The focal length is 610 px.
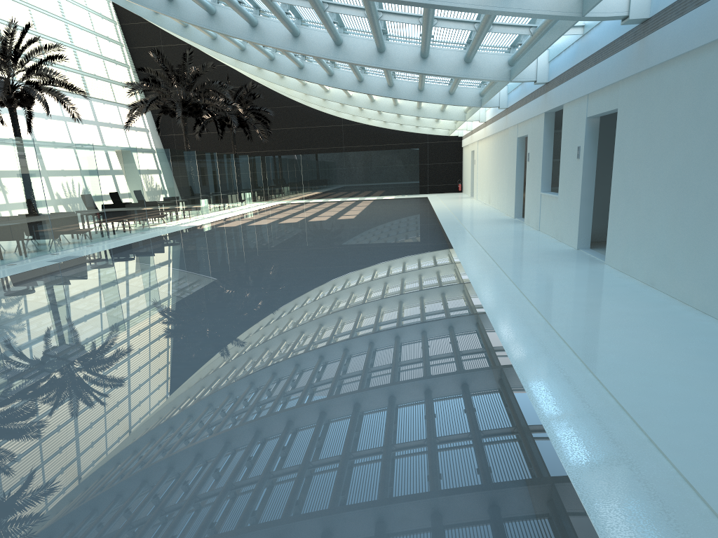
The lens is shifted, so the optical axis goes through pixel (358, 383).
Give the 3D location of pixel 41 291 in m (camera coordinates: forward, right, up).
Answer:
(9.92, -5.15, 1.48)

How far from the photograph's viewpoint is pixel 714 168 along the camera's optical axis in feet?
20.1

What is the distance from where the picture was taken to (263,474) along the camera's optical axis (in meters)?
3.50

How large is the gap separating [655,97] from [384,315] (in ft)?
14.3

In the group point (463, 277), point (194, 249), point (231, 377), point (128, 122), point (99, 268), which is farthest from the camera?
point (128, 122)

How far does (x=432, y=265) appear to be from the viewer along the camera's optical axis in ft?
35.0

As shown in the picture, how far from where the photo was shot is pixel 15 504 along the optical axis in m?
3.30

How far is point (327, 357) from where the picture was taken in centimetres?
564

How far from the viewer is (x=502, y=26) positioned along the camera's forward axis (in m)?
10.6

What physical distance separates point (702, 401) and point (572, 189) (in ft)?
28.1

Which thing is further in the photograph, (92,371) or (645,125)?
(645,125)

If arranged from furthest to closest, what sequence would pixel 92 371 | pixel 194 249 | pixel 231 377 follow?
pixel 194 249 → pixel 92 371 → pixel 231 377

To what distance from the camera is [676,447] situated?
11.4 feet

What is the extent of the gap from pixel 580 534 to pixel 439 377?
7.57 feet

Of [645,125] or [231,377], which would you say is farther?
[645,125]

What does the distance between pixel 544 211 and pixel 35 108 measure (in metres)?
22.8

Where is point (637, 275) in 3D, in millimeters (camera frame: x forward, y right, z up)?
(8294, 3772, 1453)

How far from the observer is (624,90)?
28.4 ft

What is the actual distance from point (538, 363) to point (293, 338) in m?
2.53

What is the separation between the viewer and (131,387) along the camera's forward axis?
5081mm

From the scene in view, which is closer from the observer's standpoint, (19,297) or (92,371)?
(92,371)

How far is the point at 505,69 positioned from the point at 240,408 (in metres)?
12.1

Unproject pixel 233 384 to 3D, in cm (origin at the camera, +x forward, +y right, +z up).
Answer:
(503, -104, -2)
